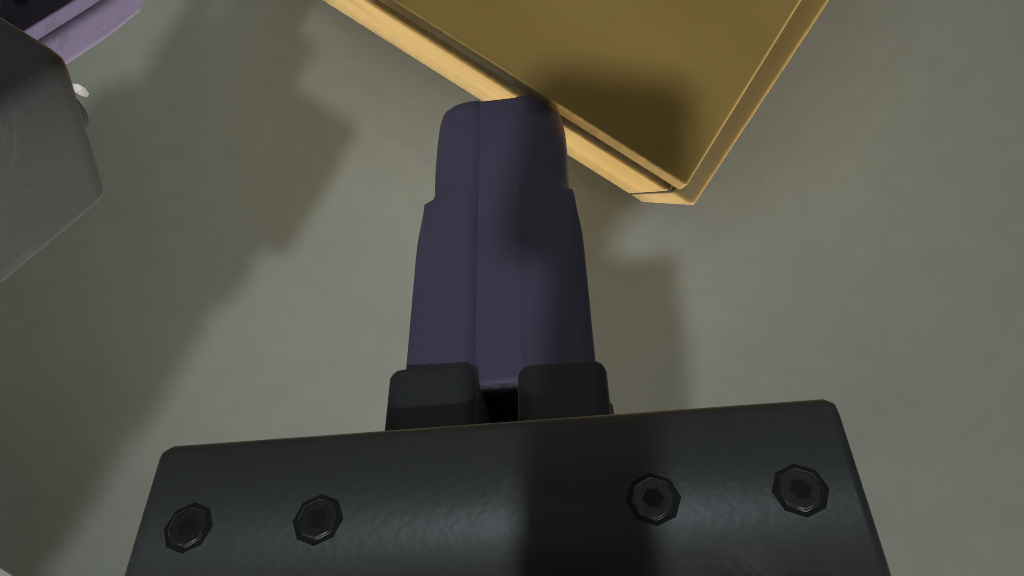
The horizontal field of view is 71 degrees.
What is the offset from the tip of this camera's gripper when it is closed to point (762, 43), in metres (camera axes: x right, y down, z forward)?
(0.041, -0.012, -0.012)

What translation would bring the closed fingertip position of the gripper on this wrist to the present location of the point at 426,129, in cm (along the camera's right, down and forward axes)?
(-2.5, -2.2, 9.7)

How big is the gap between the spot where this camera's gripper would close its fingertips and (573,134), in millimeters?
19

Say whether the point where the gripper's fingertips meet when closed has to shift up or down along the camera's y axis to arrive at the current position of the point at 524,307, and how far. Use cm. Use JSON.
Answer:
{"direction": "down", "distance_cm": 2.9}

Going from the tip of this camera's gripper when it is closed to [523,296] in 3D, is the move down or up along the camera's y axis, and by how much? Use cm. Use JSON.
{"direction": "down", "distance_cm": 2.8}

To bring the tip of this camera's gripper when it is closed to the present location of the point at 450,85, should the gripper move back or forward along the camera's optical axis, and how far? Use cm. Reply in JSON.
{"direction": "forward", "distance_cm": 9.5}

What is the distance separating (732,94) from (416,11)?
0.05 meters

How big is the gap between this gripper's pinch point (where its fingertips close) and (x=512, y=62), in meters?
0.02

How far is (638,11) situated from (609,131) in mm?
20

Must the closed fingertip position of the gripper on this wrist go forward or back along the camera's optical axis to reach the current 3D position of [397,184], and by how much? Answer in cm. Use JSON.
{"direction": "forward", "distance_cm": 10.0}

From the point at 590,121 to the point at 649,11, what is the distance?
2.0cm

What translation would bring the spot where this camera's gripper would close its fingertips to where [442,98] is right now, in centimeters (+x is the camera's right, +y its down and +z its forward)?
(-2.0, -3.2, 9.6)

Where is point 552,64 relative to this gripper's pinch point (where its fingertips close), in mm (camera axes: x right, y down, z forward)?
(8, -9, -13)

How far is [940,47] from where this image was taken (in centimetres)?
21.0

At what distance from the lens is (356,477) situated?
0.232 ft

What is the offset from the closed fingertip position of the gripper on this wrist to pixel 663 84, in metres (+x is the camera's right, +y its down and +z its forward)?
(0.025, -0.005, -0.013)

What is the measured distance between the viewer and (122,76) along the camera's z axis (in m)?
0.23

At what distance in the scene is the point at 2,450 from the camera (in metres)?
0.25

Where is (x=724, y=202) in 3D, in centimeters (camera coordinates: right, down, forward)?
(6.5, -2.6, 22.0)

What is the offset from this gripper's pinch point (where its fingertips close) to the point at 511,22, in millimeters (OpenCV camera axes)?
(1, -15, -13)
